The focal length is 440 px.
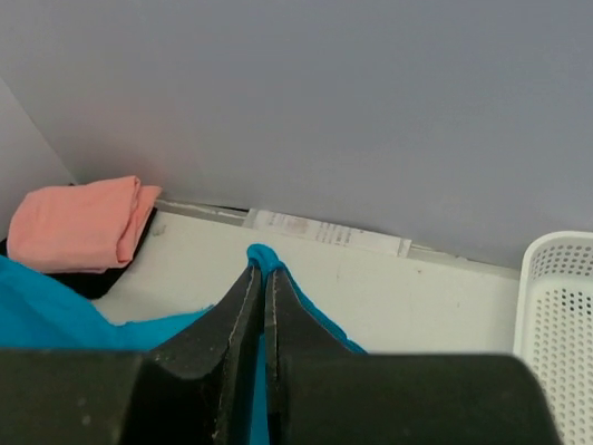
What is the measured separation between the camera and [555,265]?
648 millimetres

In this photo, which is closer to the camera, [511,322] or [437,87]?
[437,87]

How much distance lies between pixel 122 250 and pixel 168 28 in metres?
0.384

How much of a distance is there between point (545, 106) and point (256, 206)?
530 millimetres

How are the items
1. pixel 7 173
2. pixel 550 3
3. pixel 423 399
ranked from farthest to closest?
pixel 7 173 → pixel 550 3 → pixel 423 399

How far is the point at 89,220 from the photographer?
0.819m

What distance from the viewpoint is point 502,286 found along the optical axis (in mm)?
682

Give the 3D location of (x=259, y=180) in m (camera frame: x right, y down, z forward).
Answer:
(-0.070, -0.078, 0.814)

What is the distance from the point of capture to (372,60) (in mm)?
554

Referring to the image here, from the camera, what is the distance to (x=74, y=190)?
0.856 m

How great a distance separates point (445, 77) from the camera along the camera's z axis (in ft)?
1.762

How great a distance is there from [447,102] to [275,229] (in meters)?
0.405

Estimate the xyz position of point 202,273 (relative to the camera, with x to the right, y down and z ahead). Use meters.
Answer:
(-0.171, 0.093, 0.788)

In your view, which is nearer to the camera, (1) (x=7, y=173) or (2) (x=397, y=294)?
(2) (x=397, y=294)

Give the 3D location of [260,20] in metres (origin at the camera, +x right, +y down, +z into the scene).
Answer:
(-0.047, -0.262, 0.566)

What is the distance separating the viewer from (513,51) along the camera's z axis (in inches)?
19.16

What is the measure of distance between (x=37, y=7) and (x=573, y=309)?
0.933m

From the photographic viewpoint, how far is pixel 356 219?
79.7cm

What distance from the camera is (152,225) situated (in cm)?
89.4

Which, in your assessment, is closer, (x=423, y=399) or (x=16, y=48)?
(x=423, y=399)

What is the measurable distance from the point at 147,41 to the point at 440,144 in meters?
0.460

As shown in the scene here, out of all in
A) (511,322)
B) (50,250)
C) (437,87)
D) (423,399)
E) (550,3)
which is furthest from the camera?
(50,250)

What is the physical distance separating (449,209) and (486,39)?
27.7 centimetres
